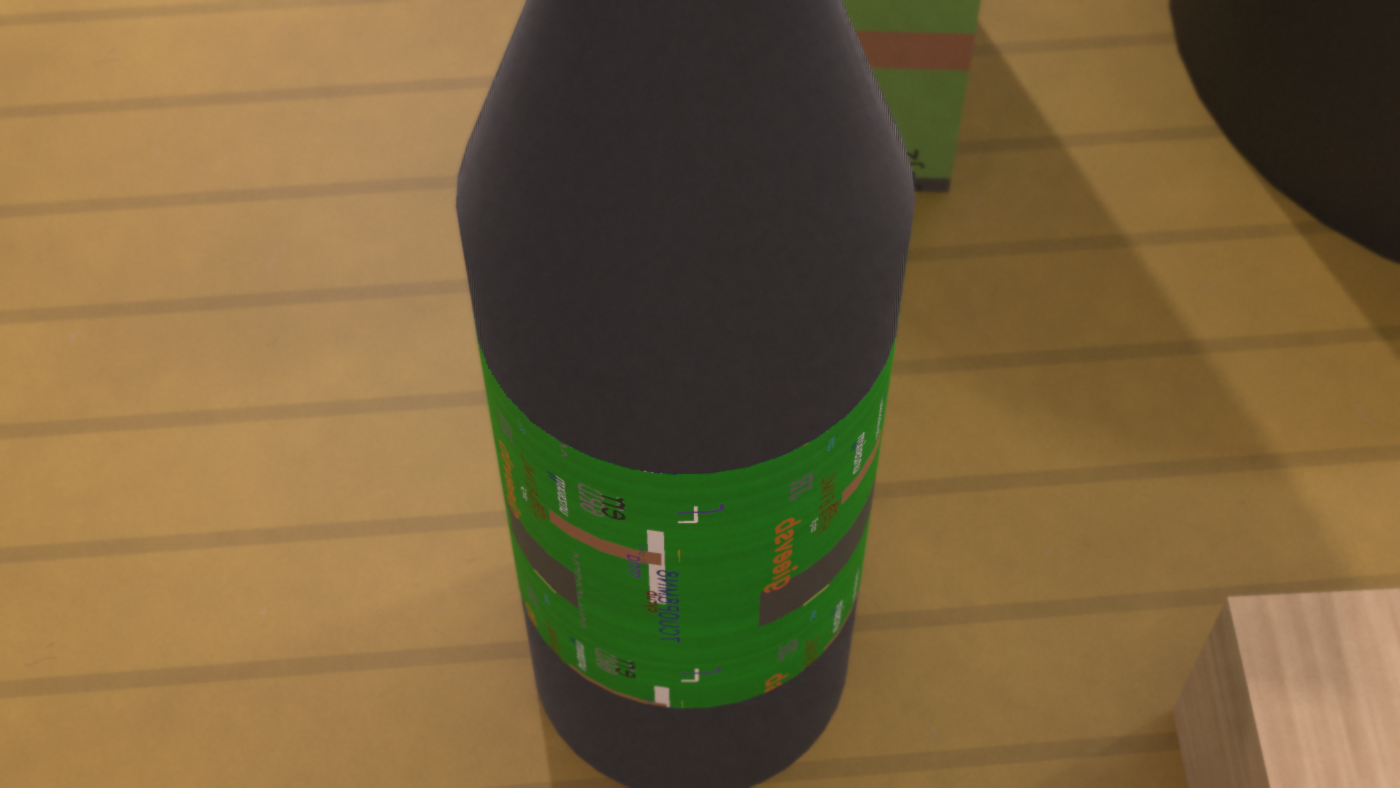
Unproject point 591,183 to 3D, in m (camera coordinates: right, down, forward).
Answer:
(-0.013, -0.024, 0.227)

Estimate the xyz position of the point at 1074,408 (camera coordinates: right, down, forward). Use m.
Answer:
(0.077, 0.003, 0.402)

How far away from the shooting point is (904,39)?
0.392 meters

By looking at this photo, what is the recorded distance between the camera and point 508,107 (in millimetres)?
234

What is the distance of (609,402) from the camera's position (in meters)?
0.248

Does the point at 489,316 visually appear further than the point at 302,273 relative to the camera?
No

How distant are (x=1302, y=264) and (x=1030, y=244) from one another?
5.8 centimetres

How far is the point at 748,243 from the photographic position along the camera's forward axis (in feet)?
0.755

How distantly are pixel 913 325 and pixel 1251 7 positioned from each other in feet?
0.319

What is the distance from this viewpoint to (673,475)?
0.853ft

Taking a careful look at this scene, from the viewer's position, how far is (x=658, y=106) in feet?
0.715

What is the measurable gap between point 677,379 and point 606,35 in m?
0.047

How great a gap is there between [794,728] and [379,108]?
183 millimetres

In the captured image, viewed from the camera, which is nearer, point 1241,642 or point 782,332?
point 782,332

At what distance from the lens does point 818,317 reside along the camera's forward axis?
0.791ft

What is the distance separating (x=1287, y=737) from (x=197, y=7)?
298 millimetres

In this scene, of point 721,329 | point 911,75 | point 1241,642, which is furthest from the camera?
point 911,75

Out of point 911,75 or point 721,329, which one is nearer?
point 721,329

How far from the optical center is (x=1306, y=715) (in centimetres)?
31.6

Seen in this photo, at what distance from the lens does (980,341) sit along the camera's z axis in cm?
41.1

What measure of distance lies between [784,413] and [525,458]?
4.3 cm

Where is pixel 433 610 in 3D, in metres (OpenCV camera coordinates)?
(-0.051, 0.042, 0.377)

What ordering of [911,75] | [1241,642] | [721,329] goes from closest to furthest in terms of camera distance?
[721,329] → [1241,642] → [911,75]
